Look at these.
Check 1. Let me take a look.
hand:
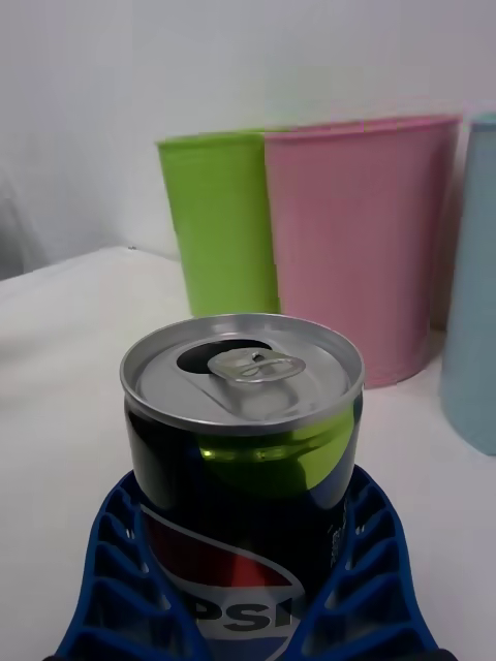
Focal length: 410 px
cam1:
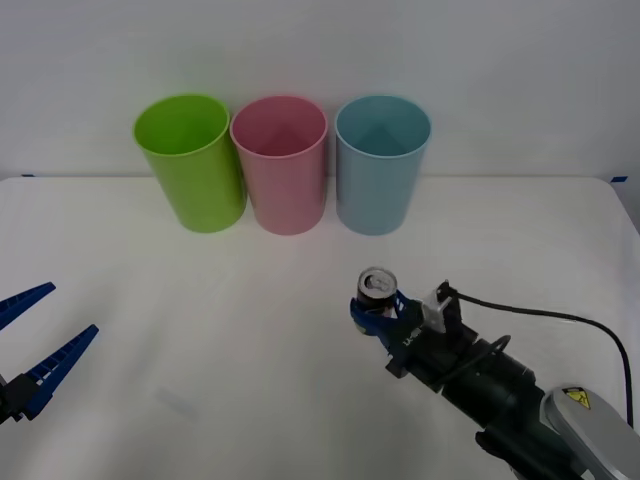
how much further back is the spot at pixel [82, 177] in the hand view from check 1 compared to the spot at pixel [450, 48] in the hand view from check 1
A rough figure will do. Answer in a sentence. Subtracting the depth of the spot at pixel [450, 48] in the hand view from check 1 from that of the spot at pixel [82, 177] in the hand view from check 1 gives 0.57 m.
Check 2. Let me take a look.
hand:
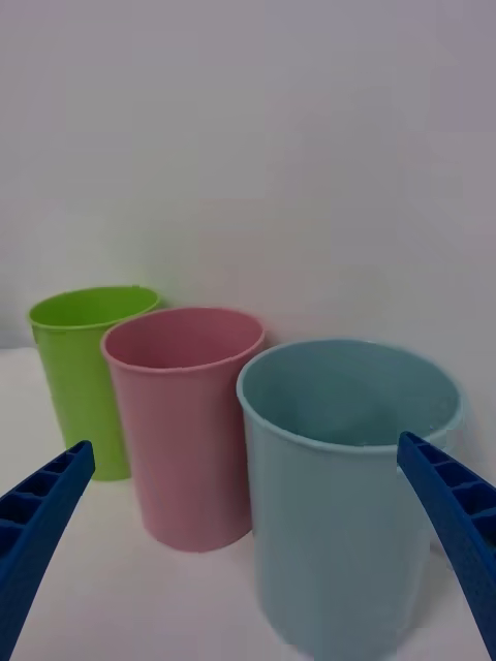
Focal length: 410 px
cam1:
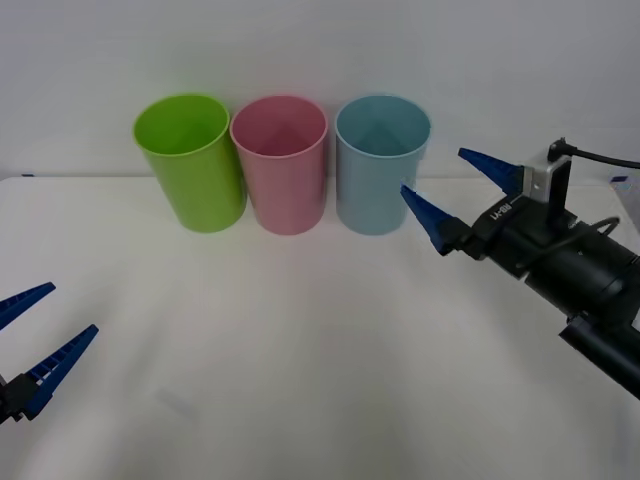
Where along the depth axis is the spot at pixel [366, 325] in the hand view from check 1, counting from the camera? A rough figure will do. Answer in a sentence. Relative to the camera, the spot at pixel [366, 325] in the hand view from check 1 sits at a depth of 0.35 m.
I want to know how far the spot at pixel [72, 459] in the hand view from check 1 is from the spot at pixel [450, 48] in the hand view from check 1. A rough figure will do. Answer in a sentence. Going straight from the spot at pixel [72, 459] in the hand view from check 1 to the spot at pixel [450, 48] in the hand view from check 1 covers 0.47 m.
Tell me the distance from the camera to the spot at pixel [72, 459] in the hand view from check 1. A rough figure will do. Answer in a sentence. From the lens, the spot at pixel [72, 459] in the hand view from check 1 is about 0.34 m away.
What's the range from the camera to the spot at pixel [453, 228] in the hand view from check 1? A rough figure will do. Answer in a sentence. From the lens, the spot at pixel [453, 228] in the hand view from check 1 is about 0.38 m away.
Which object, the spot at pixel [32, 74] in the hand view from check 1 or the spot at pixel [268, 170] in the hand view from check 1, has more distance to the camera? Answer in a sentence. Out of the spot at pixel [32, 74] in the hand view from check 1 and the spot at pixel [268, 170] in the hand view from check 1, the one further from the camera is the spot at pixel [32, 74] in the hand view from check 1.
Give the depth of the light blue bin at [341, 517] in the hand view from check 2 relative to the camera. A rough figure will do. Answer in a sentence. Measured from the camera, the light blue bin at [341, 517] in the hand view from check 2 is 0.26 m away.
